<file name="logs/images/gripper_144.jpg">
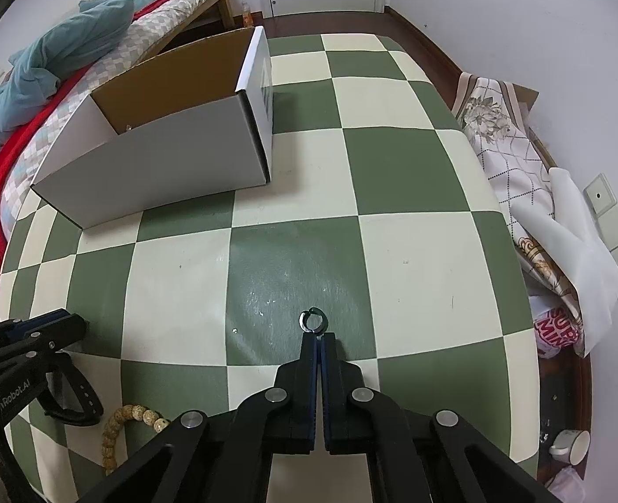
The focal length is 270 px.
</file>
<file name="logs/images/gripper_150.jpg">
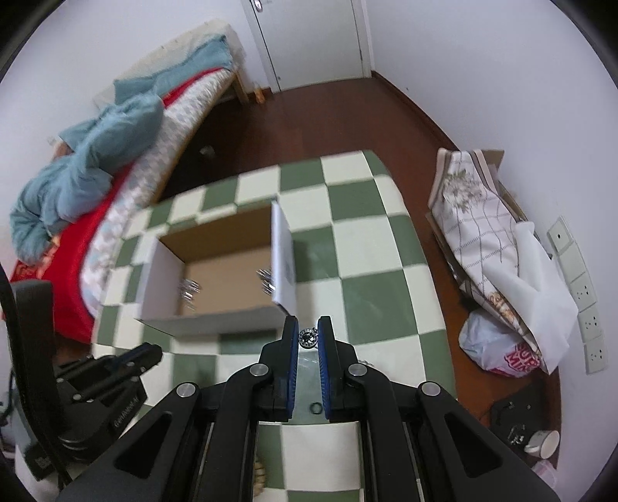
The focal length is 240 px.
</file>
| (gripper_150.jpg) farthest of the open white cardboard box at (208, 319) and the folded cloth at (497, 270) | the folded cloth |
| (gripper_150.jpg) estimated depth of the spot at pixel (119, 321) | 311 millimetres |
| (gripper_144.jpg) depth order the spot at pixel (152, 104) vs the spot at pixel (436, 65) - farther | the spot at pixel (436, 65) |
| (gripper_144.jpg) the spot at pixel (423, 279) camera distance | 137 millimetres |
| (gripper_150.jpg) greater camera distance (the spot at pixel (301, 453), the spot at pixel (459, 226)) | the spot at pixel (459, 226) |
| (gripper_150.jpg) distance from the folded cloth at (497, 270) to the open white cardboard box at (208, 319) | 594 millimetres |
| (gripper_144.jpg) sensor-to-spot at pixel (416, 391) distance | 113 millimetres |
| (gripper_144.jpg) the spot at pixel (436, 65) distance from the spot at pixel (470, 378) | 1520 millimetres |
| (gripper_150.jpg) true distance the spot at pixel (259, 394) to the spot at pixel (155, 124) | 834 millimetres |
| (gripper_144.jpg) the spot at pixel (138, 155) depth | 128 millimetres |
